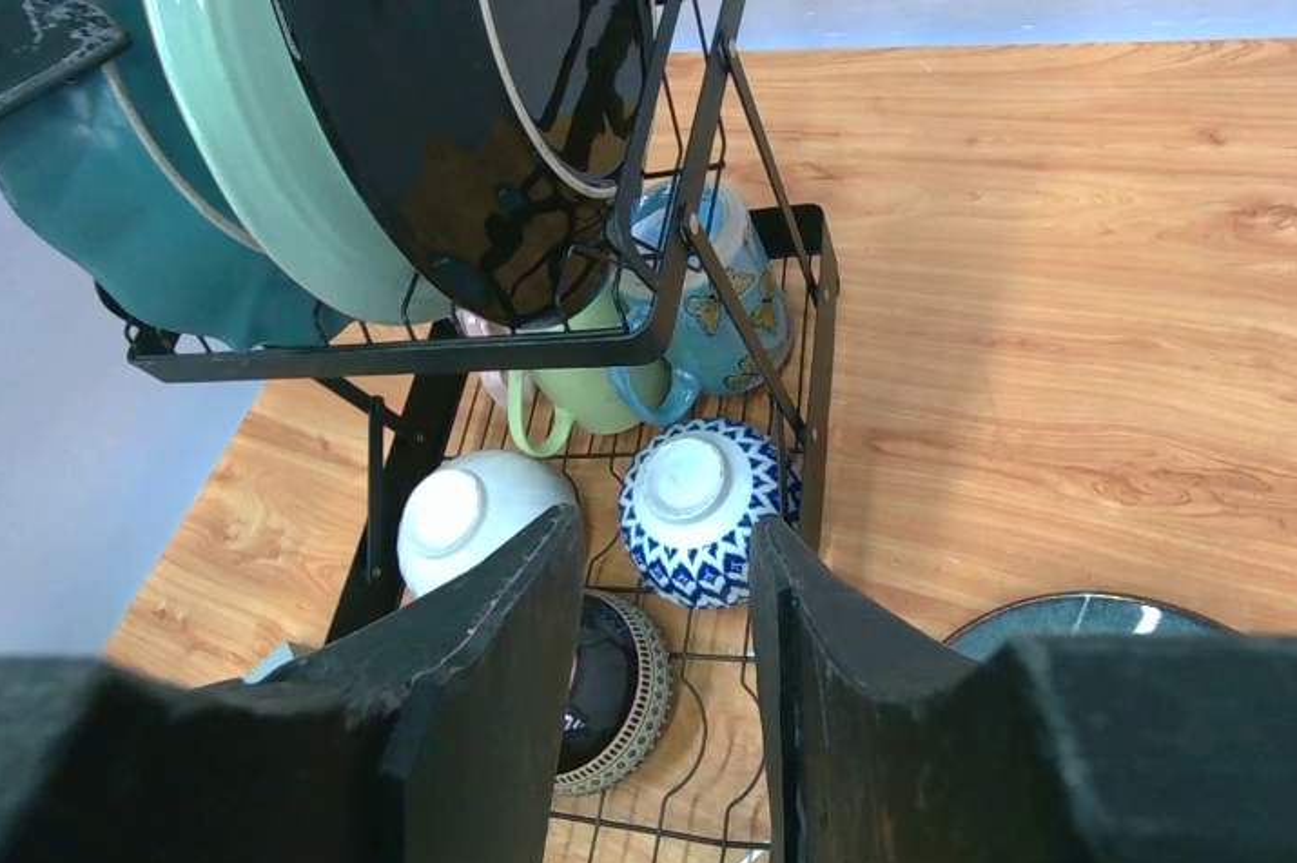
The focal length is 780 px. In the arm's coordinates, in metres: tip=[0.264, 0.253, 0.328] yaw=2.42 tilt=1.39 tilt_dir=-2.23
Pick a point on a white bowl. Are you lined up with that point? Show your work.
White bowl: pixel (490, 490)
Spot straight below the gripper: (888, 737)
Error right in the image ≈ -0.205 m
Error up in the image ≈ 0.136 m
Image right, in the arm's axes = (cos(yaw), sin(yaw)) = (cos(2.42), sin(2.42)) = (-0.751, 0.661)
Image up, in the arm's axes = (-sin(yaw), cos(yaw)) = (-0.661, -0.751)
Move = error right × image right + error up × image up = -0.205 × (-0.751, 0.661) + 0.136 × (-0.661, -0.751) = (0.064, -0.238) m
New position = tip + move = (0.264, 0.253) + (0.064, -0.238) = (0.328, 0.015) m
Distance to move = √(0.064² + (-0.238)²) = 0.246 m
Lined up (within 0.02 m)? 0.246 ≥ 0.02, so no
